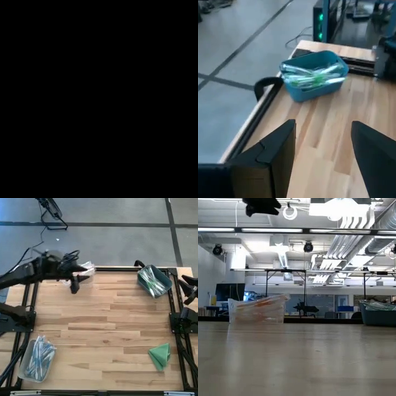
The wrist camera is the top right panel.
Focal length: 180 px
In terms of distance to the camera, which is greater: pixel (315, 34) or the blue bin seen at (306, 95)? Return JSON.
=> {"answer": "pixel (315, 34)"}
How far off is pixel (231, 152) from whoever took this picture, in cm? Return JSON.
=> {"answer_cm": 45.6}
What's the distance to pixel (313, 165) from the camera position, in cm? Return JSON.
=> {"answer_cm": 43.2}
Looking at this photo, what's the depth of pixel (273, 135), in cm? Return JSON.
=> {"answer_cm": 8.5}
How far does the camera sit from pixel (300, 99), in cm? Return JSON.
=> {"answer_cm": 56.5}
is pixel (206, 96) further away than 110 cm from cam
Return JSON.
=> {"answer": true}
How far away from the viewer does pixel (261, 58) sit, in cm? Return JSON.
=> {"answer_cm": 240.2}
